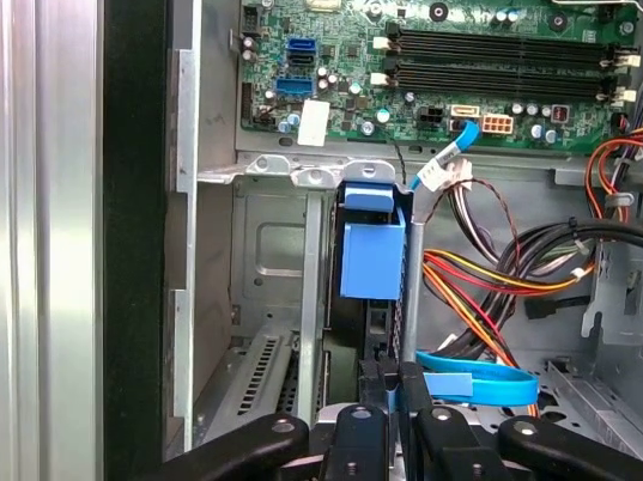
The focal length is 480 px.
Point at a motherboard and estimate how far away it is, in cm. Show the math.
Position in the image: (408, 17)
Endpoints: (243, 14), (634, 33)
Apparent size = sqrt((634 - 243)^2 + (33 - 14)^2) = 391 px
Physical size: about 24.2 cm
Depth = focal length * physical size / apparent size = 480 * 24.2 / 391 = 29.7 cm
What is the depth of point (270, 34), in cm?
28.9
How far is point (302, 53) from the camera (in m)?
0.288
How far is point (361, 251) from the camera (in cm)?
16.4
